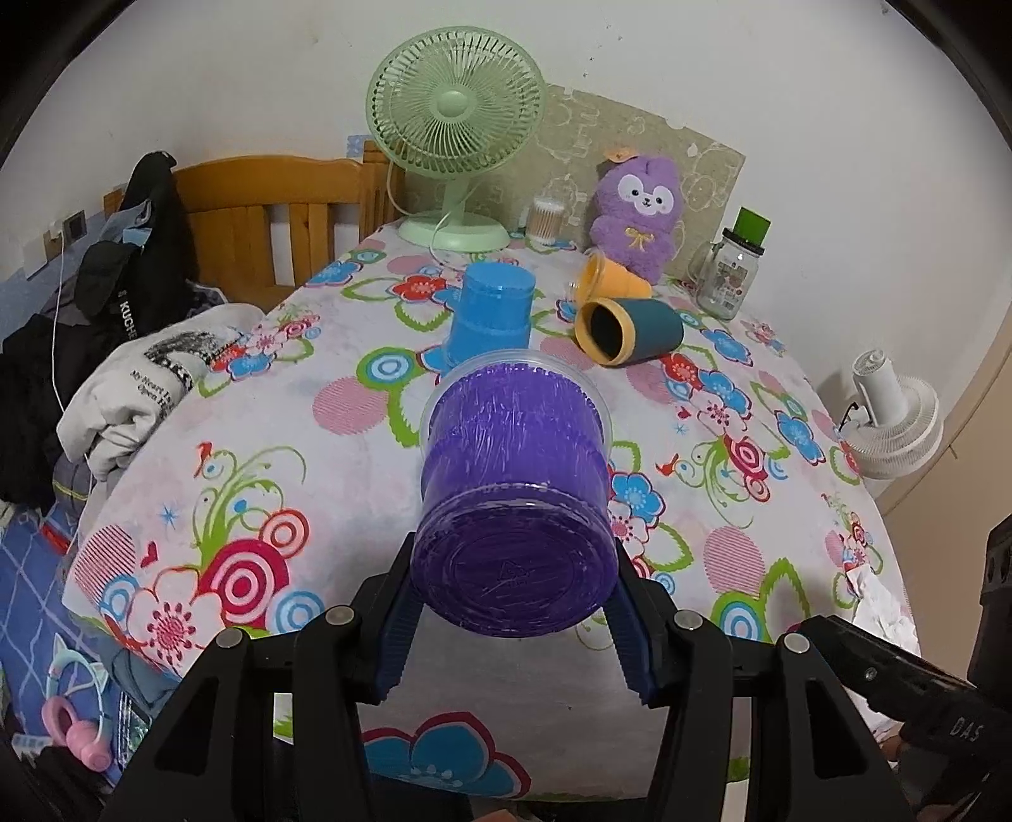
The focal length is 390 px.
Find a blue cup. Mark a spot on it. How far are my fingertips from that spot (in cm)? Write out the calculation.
Where the fingertips would meet: at (508, 542), depth ≈ 13.1 cm
Blue cup: at (497, 295), depth ≈ 25.9 cm
Ahead = object depth - fingertip depth = 25.9 - 13.1 = 12.8 cm
Right of the fingertips ≈ -0.8 cm
Down from the fingertips ≈ -13.7 cm
Total distance = √(ahead² + right² + down²) = √(12.8² + (-0.8)² + (-13.7)²) = 18.8 cm
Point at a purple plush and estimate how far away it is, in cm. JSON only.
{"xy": [637, 195], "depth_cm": 48.1}
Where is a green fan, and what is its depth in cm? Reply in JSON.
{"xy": [451, 124], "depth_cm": 33.4}
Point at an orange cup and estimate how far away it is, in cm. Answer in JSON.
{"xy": [602, 278], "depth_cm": 38.0}
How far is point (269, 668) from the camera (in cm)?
6.1
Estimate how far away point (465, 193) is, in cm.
49.1
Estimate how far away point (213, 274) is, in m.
0.659
